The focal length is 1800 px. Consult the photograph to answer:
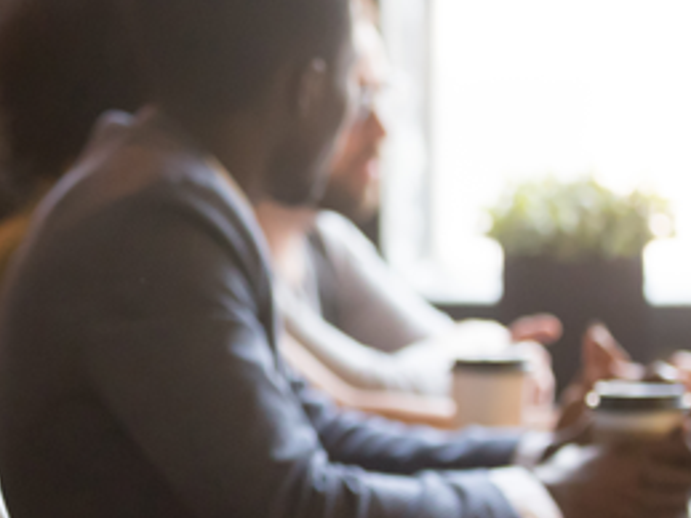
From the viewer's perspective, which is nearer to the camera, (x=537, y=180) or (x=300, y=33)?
(x=300, y=33)

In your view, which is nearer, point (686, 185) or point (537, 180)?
point (537, 180)

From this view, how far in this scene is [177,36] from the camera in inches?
78.3

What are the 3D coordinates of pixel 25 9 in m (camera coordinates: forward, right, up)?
(2.75, -0.49, 0.38)

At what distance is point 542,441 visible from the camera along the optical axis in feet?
7.24

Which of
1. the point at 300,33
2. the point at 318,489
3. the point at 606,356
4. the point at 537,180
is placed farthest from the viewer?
the point at 537,180

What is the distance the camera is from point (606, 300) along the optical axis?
11.4 feet

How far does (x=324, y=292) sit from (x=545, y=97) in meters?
0.95

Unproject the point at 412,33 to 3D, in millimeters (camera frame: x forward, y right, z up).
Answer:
(4165, 150, 514)

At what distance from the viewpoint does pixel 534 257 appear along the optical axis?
345 centimetres

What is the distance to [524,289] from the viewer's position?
3.46 meters

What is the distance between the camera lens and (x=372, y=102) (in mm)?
3340

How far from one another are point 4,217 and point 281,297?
0.59 m

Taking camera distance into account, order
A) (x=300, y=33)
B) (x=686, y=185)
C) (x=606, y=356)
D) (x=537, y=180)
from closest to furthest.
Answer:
1. (x=300, y=33)
2. (x=606, y=356)
3. (x=537, y=180)
4. (x=686, y=185)

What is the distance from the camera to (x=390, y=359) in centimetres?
320

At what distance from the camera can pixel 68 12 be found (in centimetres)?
273

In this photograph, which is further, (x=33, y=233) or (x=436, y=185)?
(x=436, y=185)

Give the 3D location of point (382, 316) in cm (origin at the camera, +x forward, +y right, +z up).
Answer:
(353, 7, -11)

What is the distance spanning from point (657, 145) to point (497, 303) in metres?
0.59

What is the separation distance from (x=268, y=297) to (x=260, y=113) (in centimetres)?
25

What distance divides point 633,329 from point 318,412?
1387mm

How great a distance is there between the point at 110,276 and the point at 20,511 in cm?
28

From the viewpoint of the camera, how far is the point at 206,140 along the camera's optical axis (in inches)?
78.4
